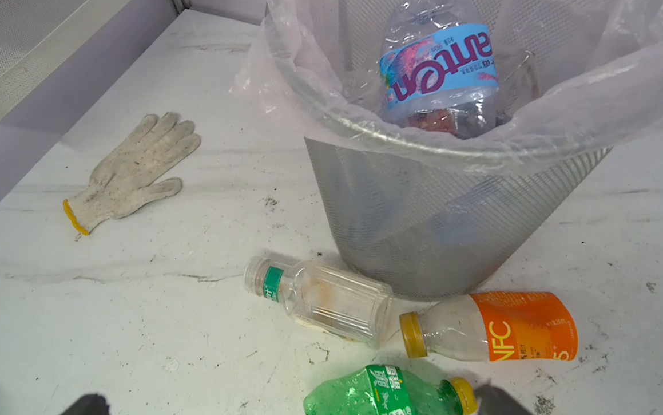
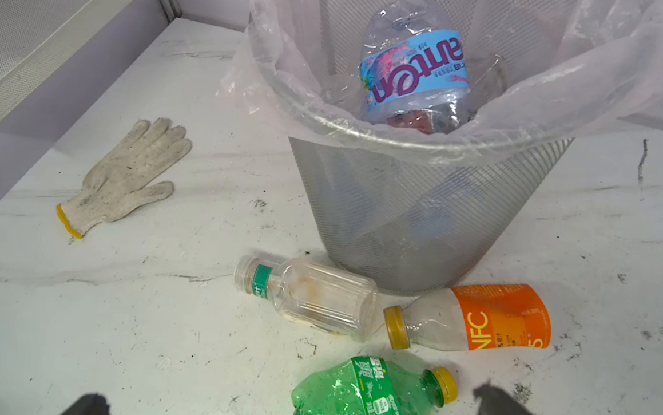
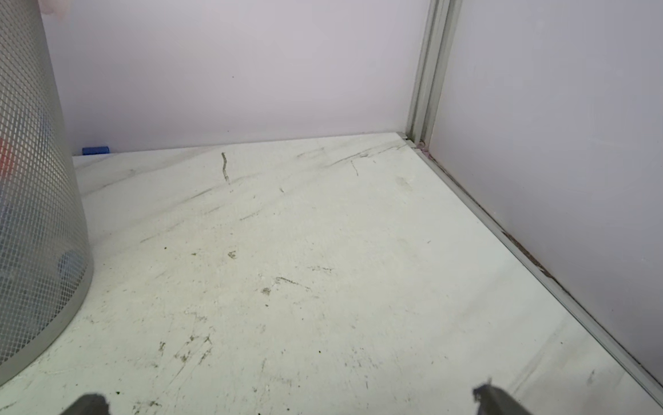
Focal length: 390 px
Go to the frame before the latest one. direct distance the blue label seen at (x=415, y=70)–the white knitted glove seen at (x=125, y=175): 0.461m
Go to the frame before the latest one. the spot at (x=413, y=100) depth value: 0.332m
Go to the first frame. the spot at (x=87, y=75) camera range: 0.651m
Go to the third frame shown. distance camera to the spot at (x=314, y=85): 0.579m
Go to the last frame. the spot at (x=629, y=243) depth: 0.385m
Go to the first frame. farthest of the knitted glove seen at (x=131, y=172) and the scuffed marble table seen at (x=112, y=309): the knitted glove
